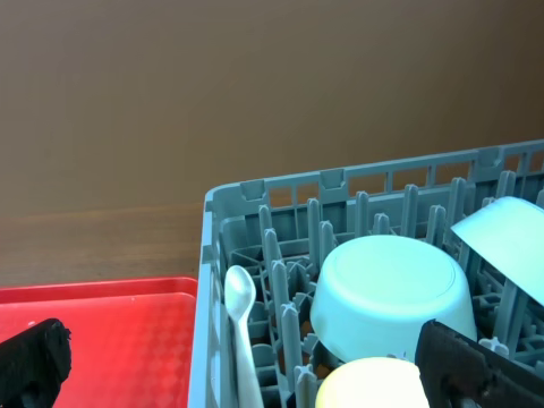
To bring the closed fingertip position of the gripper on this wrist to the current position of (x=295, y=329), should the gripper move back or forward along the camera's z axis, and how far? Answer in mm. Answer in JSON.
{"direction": "forward", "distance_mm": 153}

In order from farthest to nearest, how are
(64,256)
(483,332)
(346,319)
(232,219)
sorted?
(64,256), (232,219), (483,332), (346,319)

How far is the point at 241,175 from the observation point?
62.6 cm

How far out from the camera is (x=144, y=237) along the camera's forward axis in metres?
0.547

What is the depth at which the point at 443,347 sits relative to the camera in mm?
87

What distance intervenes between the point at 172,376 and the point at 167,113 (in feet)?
1.347

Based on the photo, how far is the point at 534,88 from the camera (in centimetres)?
57.1

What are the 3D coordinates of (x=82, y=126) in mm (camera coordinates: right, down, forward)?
(-319, -130, 591)

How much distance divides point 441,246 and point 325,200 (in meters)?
0.132

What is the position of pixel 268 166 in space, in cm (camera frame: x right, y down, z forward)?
(-0.8, -6.4, 62.0)

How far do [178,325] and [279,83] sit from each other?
1.253 ft

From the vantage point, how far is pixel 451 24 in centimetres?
53.4

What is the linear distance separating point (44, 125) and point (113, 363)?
452mm

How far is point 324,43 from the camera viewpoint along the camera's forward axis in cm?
54.2

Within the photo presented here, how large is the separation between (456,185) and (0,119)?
693mm

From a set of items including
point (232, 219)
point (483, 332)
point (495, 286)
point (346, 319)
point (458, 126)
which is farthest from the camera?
point (458, 126)

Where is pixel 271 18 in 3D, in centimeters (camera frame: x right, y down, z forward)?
(-0.2, -26.7, 52.8)

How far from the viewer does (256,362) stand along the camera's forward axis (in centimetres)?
30.1

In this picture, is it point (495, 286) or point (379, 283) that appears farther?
point (495, 286)

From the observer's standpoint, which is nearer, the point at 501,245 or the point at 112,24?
the point at 501,245

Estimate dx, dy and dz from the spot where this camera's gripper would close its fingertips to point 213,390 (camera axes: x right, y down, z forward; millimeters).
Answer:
(-25, 71, 111)

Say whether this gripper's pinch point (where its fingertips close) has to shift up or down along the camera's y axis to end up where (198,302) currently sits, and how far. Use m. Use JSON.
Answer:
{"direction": "down", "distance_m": 0.032}

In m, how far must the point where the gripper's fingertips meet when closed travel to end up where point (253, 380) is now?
0.209

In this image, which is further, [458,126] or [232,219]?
[458,126]

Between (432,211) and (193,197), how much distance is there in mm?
408

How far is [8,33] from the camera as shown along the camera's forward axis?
1.741 feet

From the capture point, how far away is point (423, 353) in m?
0.096
